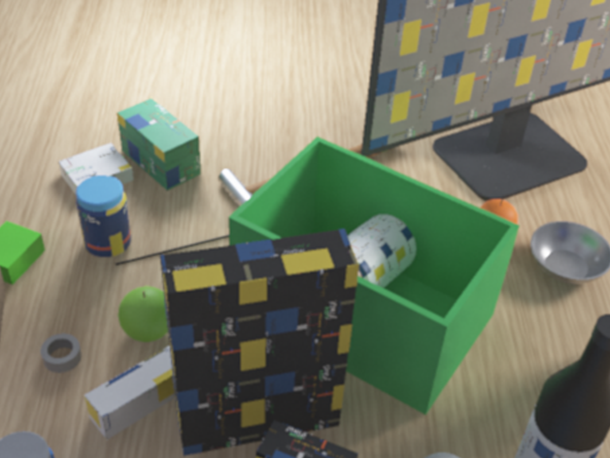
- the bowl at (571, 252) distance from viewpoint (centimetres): 128
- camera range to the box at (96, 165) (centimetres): 134
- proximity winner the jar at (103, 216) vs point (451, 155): jar at (103, 216)
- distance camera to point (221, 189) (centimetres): 135
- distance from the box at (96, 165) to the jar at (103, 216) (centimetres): 19
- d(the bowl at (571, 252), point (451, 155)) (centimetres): 26
